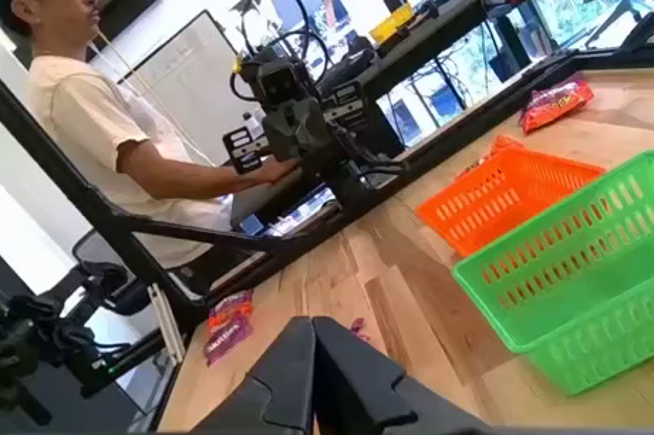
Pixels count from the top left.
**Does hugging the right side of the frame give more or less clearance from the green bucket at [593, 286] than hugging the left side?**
less

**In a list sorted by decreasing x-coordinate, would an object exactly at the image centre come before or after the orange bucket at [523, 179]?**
after

